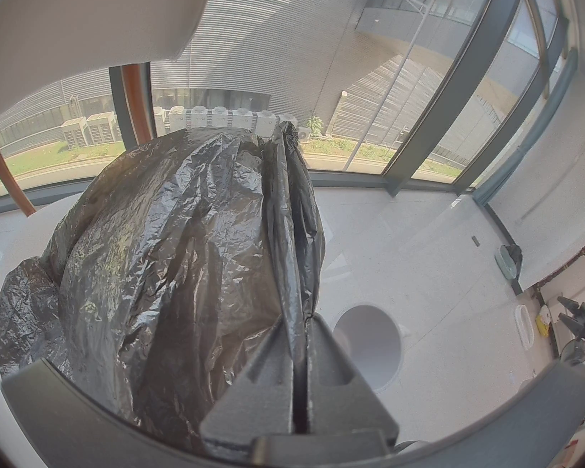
Checking the surface at <323, 158> against the surface at <389, 184>, the farther from the camera turns out to be the surface at <389, 184>.
The surface at <387, 180> is at a depth of 125 cm.
From the lens, the surface at <461, 233> is about 134 cm away.
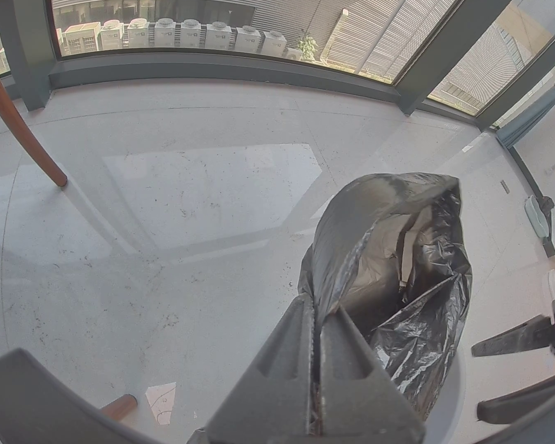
Checking the surface at <267, 313> against the surface at <414, 107>, the farther from the camera turns out to be the surface at <414, 107>.
The surface at <366, 81> is at a depth of 78 cm.
From the lens, the surface at <372, 73> is about 78 cm away.
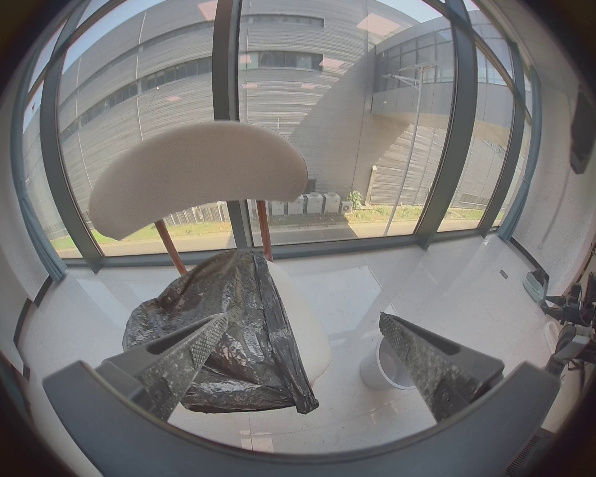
Checking the surface at <312, 130> against the surface at <191, 118>, the farther from the camera turns out to be the surface at <312, 130>.
The surface at <268, 316> is at a depth of 31 cm.
From the lens, the surface at <332, 142> is about 79 cm away.
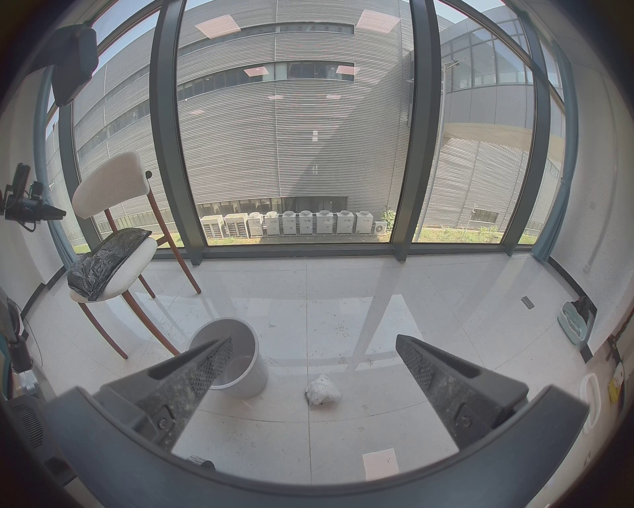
Checking the surface at <413, 330> against the surface at <474, 248>, the farther from the camera turns out to be the surface at <474, 248>.
The surface at <394, 110> is at a depth of 76 cm.
From the lens, the surface at <470, 257> is about 118 cm away.
